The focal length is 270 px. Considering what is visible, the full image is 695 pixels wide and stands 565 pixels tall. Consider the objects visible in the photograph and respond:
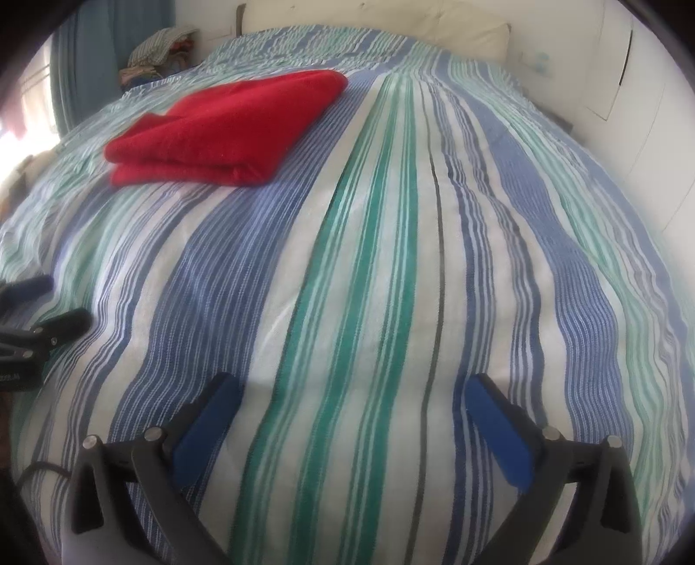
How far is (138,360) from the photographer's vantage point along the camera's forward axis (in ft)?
0.261

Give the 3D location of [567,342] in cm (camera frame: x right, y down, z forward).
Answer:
(10.9, 2.2, 10.2)

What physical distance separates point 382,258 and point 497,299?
0.187 ft

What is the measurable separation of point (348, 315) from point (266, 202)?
0.252 ft

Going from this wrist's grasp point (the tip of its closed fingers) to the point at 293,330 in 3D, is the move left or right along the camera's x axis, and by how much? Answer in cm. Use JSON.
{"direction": "left", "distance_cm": 2.2}

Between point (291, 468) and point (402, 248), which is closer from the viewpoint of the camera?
point (291, 468)

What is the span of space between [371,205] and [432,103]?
267mm

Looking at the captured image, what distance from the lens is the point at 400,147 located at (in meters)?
0.183

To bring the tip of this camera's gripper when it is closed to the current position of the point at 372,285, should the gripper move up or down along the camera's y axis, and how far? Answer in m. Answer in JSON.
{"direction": "up", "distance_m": 0.042}

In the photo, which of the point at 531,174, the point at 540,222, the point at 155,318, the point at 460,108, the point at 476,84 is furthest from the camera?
the point at 476,84

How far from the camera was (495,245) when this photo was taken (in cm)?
13.0

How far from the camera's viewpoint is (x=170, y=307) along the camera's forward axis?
9.2cm

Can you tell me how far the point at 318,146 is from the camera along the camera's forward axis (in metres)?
0.173

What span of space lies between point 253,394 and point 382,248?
0.082 m

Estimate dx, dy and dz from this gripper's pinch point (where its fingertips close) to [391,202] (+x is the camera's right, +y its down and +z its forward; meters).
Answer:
(0.020, -0.089, 0.010)

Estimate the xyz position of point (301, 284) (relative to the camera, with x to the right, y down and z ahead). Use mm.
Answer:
(-20, -6, 105)

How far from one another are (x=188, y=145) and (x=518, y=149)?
32.4cm

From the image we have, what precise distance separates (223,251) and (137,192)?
4.54 inches

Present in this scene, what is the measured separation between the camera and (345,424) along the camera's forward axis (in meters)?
0.081

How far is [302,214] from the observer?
0.127 metres

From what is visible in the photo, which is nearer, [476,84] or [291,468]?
[291,468]

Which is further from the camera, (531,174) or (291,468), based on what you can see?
(531,174)

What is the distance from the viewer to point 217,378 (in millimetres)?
81

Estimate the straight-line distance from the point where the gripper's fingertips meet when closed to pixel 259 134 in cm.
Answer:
16.1

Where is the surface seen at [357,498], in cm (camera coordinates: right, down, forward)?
(0.2, 6.4, 6.8)

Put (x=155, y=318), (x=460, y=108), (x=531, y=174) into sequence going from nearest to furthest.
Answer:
(x=155, y=318) < (x=531, y=174) < (x=460, y=108)

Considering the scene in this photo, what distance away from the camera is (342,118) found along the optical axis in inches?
8.39
